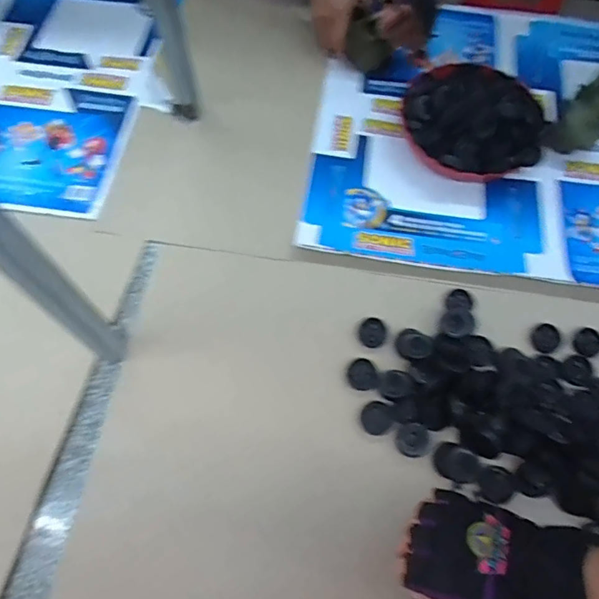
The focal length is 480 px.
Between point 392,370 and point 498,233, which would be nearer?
point 392,370

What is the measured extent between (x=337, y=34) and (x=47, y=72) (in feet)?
1.805

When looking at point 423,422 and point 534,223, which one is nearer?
point 423,422

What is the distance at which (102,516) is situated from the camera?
0.575 m

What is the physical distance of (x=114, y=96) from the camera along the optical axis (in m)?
0.880

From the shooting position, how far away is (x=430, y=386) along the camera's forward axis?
23.96 inches

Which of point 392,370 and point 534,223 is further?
point 534,223

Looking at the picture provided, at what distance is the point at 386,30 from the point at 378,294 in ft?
1.598

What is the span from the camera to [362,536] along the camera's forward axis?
1.793 feet

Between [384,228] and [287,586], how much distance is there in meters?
0.517

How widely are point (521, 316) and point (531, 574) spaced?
14.20 inches

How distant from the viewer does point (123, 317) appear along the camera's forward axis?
69.3 cm

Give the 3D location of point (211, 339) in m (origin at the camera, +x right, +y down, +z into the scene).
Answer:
(-0.126, 0.058, 0.689)

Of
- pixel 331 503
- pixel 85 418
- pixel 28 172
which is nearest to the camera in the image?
pixel 331 503

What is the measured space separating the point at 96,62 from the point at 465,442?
0.930 m

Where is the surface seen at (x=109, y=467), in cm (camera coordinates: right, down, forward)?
(-23.8, 21.0, 59.8)

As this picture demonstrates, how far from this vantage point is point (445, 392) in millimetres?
600

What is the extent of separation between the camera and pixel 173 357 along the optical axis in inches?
26.62

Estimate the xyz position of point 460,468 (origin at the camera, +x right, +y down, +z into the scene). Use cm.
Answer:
(20.3, 21.4, 59.1)

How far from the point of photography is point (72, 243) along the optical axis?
0.793m

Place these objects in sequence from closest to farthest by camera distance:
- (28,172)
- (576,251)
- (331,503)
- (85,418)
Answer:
(331,503) → (85,418) → (576,251) → (28,172)

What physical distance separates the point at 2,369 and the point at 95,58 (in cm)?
60.0

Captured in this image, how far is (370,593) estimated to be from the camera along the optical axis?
1.692 ft
